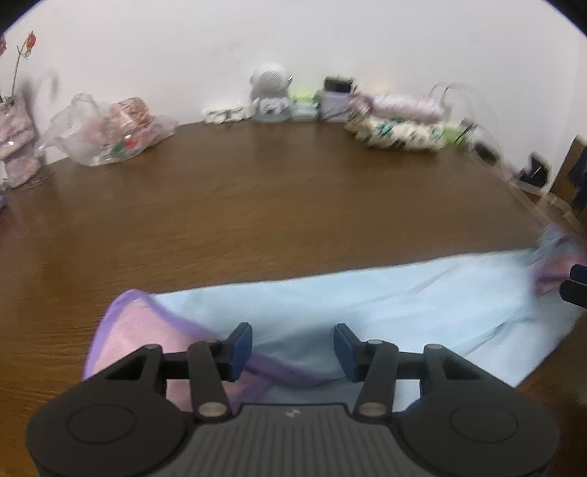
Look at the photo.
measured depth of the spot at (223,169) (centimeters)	34.5
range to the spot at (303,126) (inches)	19.6
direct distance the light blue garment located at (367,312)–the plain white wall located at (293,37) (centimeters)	59.6
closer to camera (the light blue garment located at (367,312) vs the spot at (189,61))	light blue garment located at (367,312)
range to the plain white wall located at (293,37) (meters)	0.444
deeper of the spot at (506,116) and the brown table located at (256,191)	spot at (506,116)
